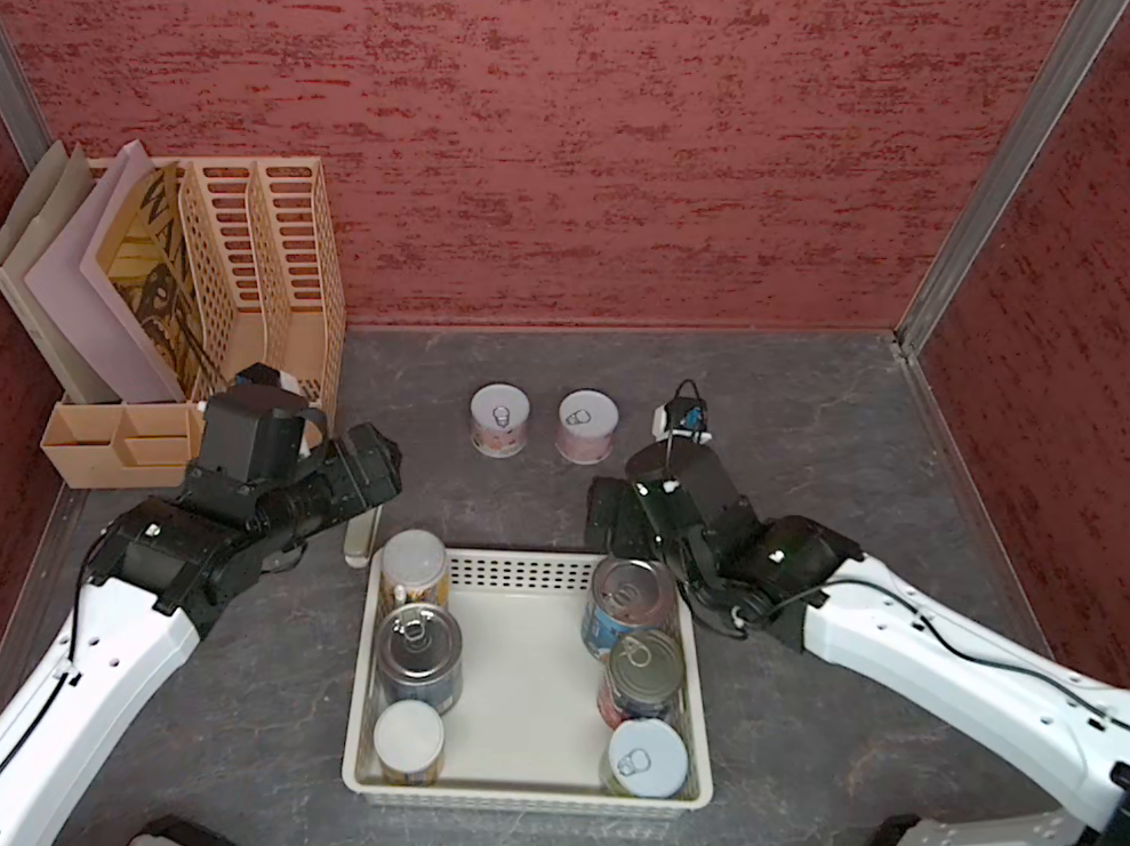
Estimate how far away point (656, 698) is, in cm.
79.4
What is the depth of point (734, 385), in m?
1.180
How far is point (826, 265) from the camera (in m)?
1.181
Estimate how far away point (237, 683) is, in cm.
90.0
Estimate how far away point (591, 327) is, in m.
1.261
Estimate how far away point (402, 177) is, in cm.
106.9
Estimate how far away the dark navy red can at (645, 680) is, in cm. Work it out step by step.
Edges: (603, 680), (687, 680)
Actual size ≈ 8.1 cm
Size in pixels = 687 - 603 = 84 px
Focal length ≈ 830 px
Depth = focal length * actual size / size in pixels = 830 * 8.1 / 84 = 80.0 cm
